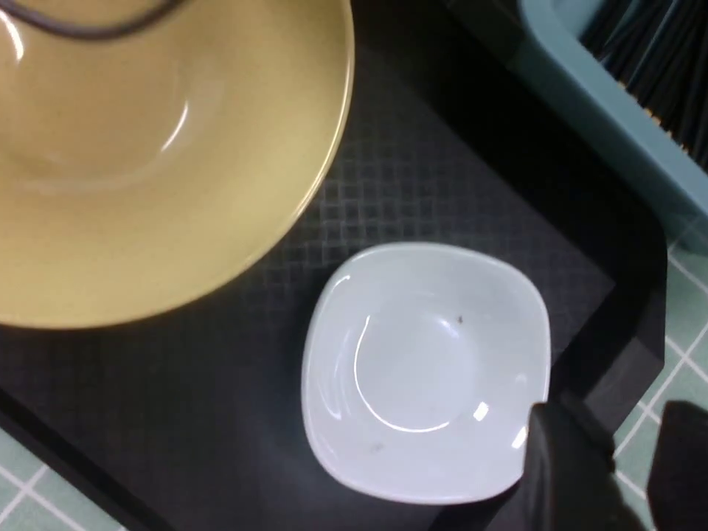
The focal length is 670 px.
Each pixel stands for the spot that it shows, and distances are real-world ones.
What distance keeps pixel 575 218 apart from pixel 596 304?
51mm

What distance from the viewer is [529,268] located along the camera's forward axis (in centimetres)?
37.9

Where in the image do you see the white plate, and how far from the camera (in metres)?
(423, 369), 0.357 metres

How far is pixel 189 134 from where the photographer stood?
1.101 feet

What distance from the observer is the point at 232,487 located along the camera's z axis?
34.1 cm

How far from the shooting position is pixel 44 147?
0.329m

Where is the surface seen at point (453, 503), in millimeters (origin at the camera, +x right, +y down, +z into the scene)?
(49, 118, 329)

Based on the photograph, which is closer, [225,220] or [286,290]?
[225,220]

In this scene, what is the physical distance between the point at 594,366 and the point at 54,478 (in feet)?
0.925

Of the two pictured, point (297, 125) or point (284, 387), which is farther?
point (284, 387)

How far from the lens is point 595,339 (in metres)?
0.371

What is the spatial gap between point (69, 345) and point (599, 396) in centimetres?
27.1

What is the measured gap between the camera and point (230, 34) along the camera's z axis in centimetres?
32.3

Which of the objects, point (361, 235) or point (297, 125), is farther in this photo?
point (361, 235)

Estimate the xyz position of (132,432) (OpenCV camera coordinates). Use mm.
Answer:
(-110, 83, 335)

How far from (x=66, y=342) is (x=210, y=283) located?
0.367 feet

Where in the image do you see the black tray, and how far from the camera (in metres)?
(107,413), 0.334 metres

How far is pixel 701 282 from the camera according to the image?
1.315 feet

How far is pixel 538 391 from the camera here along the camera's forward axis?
1.107 feet
